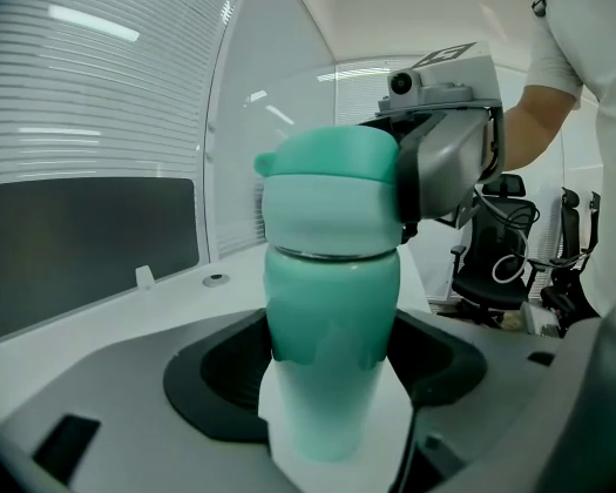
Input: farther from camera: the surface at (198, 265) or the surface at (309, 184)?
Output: The surface at (198, 265).
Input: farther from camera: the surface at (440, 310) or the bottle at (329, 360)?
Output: The surface at (440, 310).
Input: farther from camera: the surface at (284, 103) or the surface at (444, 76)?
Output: The surface at (284, 103).
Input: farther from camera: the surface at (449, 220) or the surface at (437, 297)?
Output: The surface at (437, 297).
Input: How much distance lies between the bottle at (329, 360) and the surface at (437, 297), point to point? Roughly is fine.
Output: 187 centimetres.
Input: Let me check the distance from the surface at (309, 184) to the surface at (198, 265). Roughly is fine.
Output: 56 centimetres.
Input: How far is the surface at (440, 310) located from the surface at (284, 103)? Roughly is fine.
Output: 198 centimetres.
